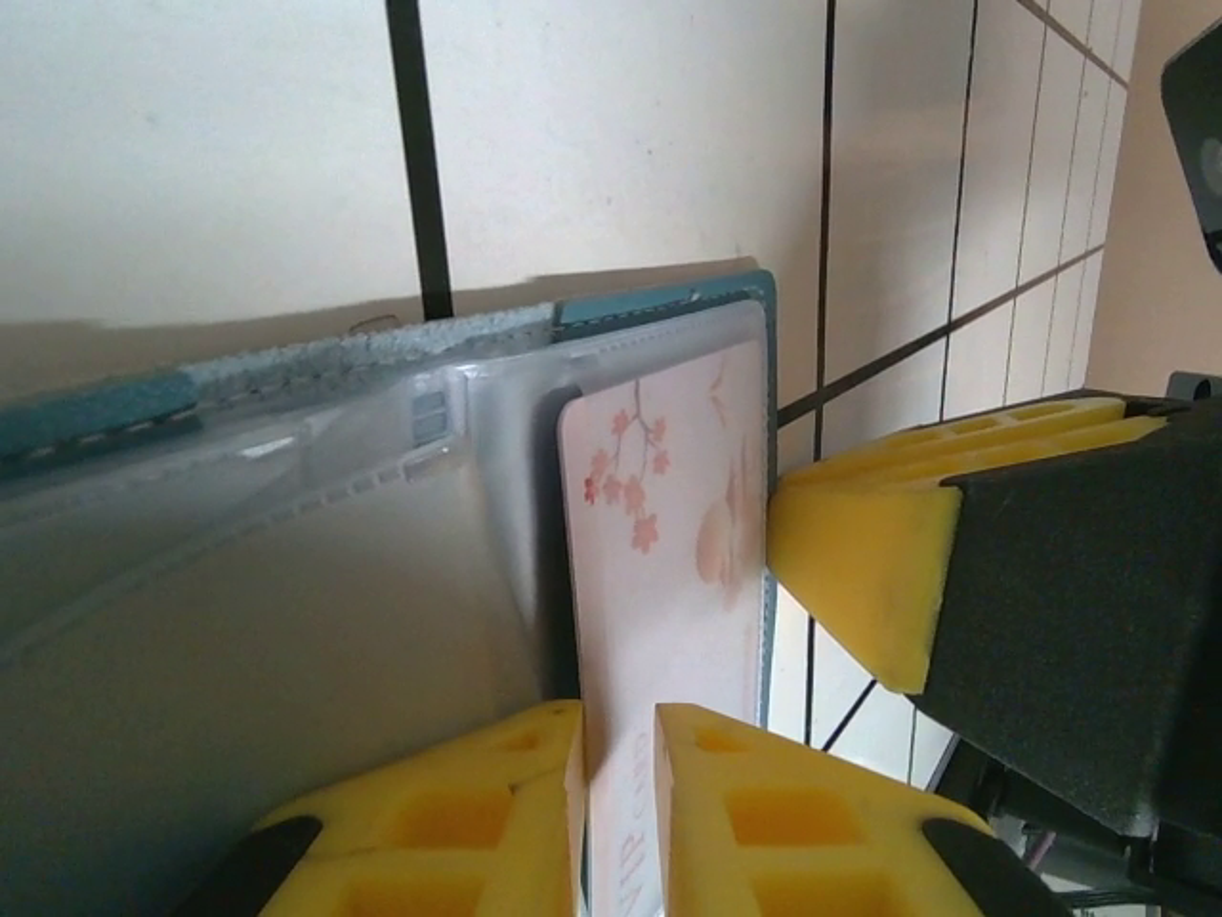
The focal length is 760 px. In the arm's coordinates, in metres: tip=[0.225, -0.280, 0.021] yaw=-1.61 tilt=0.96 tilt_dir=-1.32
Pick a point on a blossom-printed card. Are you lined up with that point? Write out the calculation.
Blossom-printed card: at (663, 453)
Going straight down, the gripper lands at: (589, 725)
Offset right in the picture ≈ 0.018 m
Offset up in the picture ≈ 0.033 m
Picture right, in the arm's axes = (cos(yaw), sin(yaw)) = (cos(-1.61), sin(-1.61)) = (-0.039, -0.999)
Picture up, in the arm's axes = (-sin(yaw), cos(yaw)) = (0.999, -0.039)
Move = offset right × picture right + offset up × picture up = 0.018 × (-0.039, -0.999) + 0.033 × (0.999, -0.039) = (0.032, -0.019) m
Target = tip + move = (0.225, -0.280) + (0.032, -0.019) = (0.257, -0.299) m
Distance to move = √(0.032² + (-0.019)²) = 0.037 m
Lined up (within 0.02 m)? 0.037 ≥ 0.02, so no
